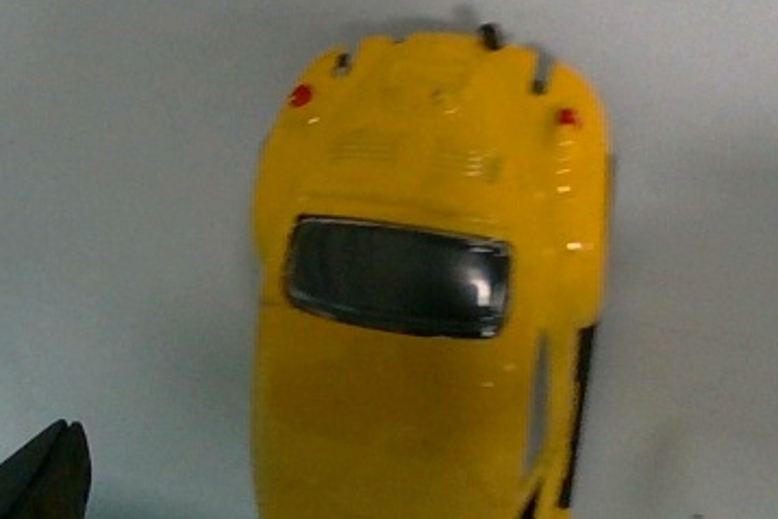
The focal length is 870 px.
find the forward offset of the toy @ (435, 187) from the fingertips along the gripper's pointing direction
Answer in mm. 8
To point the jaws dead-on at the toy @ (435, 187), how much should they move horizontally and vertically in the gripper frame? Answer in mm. 1 to the right, 27 up
